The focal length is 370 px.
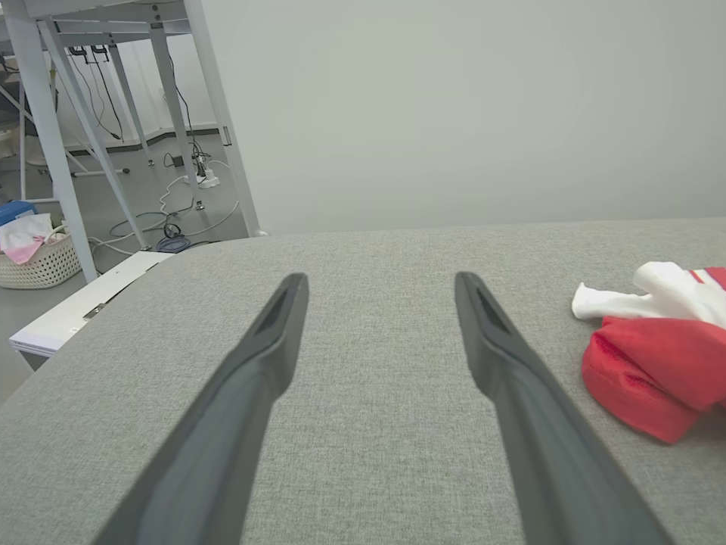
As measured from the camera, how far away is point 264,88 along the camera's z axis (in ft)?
1.99

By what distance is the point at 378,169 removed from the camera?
2.182ft

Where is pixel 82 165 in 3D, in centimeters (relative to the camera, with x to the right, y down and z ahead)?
(-185.7, -70.8, 236.5)

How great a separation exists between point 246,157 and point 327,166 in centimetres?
15.4

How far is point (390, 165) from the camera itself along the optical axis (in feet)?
2.16

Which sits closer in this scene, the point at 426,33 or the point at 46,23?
the point at 426,33

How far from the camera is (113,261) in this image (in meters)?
1.26

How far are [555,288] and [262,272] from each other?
0.29 m

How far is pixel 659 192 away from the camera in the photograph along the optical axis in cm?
63.1

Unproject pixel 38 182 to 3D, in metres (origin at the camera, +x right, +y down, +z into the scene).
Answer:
(-1.841, -0.513, 2.018)

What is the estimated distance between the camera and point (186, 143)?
147.4 cm

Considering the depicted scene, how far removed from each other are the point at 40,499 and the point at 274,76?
0.60 metres

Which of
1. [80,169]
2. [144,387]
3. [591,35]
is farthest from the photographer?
[80,169]

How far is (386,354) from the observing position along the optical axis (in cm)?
27.3

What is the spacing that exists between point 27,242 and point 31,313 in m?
0.22

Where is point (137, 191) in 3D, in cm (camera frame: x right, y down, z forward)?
(-119.1, -43.0, 191.3)

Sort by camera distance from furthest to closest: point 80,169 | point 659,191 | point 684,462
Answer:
point 80,169, point 659,191, point 684,462

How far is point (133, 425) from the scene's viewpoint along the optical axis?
0.817 ft

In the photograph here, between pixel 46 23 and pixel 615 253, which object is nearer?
pixel 615 253

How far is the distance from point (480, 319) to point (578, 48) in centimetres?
62.8

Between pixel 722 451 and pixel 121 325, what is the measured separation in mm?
463

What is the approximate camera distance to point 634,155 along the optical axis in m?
0.60

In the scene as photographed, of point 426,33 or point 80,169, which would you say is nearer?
point 426,33
